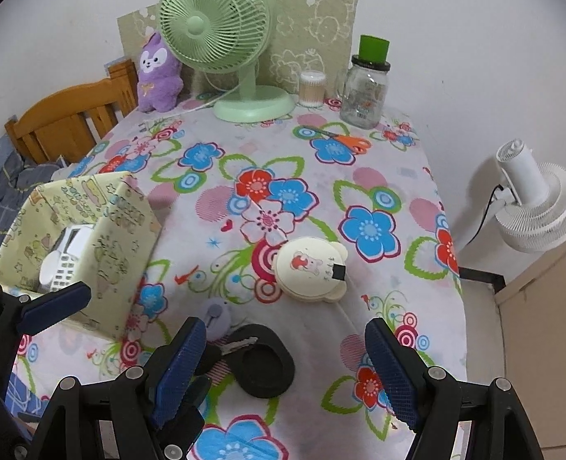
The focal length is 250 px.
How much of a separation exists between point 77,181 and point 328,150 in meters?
0.364

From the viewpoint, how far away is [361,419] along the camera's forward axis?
16.8cm

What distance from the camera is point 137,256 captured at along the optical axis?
0.785 ft

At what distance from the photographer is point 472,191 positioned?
2.099 feet

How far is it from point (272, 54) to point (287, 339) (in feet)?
1.887

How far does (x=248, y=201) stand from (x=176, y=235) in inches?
3.96

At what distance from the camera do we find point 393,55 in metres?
0.426

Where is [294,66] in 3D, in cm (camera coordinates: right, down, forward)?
(2.6, -38.3, 50.2)

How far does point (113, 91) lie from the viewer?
528mm

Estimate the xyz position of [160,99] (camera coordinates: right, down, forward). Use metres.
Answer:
(-0.283, -0.312, 0.487)

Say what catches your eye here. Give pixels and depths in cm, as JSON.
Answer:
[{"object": "cream compact", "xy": [311, 270], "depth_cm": 25.2}]

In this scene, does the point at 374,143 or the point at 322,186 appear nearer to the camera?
the point at 322,186

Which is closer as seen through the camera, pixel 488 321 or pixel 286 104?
pixel 286 104

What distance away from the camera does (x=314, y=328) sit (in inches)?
8.79

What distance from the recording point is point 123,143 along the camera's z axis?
43.7 cm

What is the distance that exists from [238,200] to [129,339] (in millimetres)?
213

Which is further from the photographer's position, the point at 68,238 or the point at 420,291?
the point at 68,238

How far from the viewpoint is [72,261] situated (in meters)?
0.232
